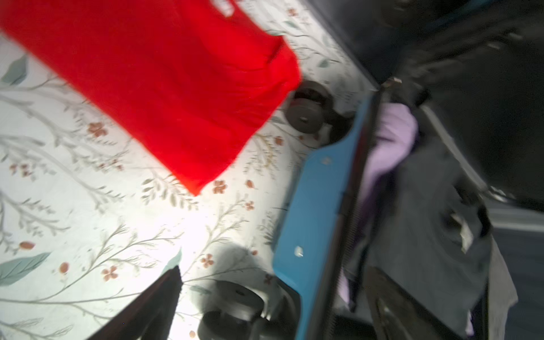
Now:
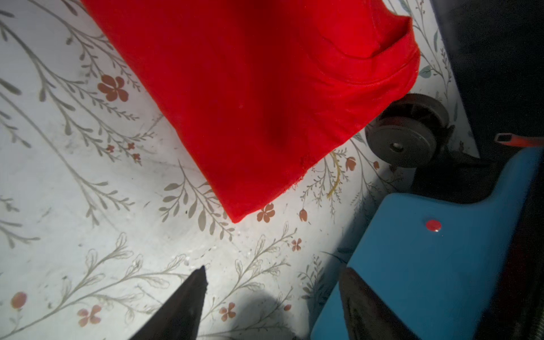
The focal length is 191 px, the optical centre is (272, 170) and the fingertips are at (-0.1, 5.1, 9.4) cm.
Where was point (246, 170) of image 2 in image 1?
[193, 158]
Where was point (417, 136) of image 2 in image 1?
[308, 108]
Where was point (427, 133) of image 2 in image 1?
[315, 105]
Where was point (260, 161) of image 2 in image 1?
[202, 150]
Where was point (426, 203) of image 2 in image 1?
[325, 150]
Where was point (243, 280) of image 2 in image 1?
[214, 237]
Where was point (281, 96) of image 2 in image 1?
[206, 107]
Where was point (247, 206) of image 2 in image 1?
[200, 181]
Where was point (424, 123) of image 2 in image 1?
[312, 99]
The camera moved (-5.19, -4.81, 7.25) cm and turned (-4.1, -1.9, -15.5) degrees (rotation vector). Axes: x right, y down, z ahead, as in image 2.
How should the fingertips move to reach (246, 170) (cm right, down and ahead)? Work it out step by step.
Same point in image 1: (193, 158)
Lens distortion: small
Corrected for the turn = (193, 158) rotated by (4.1, 1.9, 15.5) degrees = (207, 125)
Parallax in y = 125 - 170 = -45 px
Pixels from centre = 125 - 170 = -45 px
Depth = (focal length * move down - pixels from centre * move ahead) / parallax = (191 * (-4.81) - (-45) * 7.25) / (-45) = (-918.71 - (-326.25)) / (-45) = -592.46 / (-45) = 13.2 cm
Right of the camera = (x - centre x) * depth / focal length = (246 - 272) * 13.2 / 191 = -1.8 cm
Down from the camera = (y - centre y) * depth / focal length = (170 - 170) * 13.2 / 191 = 0.0 cm
From the fingertips = (right, down, depth) - fingertips = (-1.8, 0.0, 13.2) - (-0.1, 5.1, 9.4) = (-1.7, -5.1, 3.8) cm
Between the fingers? no
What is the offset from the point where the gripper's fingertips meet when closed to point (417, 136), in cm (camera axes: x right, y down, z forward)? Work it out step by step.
Same point in image 1: (308, 108)
Lens distortion: small
Corrected for the turn = (308, 108) rotated by (4.1, 1.9, 15.5) degrees = (333, 105)
Parallax in x = 333 - 417 = -84 px
Pixels from centre = 333 - 272 = 61 px
Depth = (focal length * move right - pixels from centre * move ahead) / parallax = (191 * (-5.19) - 61 * 7.25) / (-84) = (-991.29 - 442.25) / (-84) = -1433.54 / (-84) = 17.1 cm
Right of the camera ≈ 13.1 cm
Down from the camera ≈ -2.8 cm
From the fingertips = (right, down, depth) - fingertips = (13.1, -2.8, 17.1) - (-0.1, 5.1, 9.4) = (13.2, -7.9, 7.7) cm
Between the fingers? no
